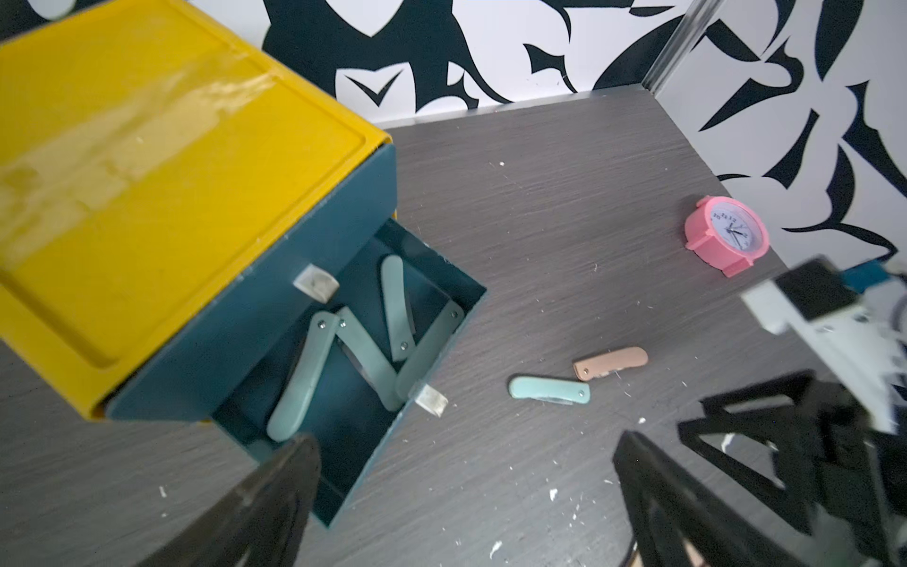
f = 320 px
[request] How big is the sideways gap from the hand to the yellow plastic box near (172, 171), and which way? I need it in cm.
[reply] 15.1 centimeters to the left.
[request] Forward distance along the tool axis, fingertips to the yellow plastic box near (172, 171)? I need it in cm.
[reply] 10.8 centimeters.
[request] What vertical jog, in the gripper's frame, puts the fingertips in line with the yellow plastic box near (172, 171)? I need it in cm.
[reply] 5.8 centimeters up.
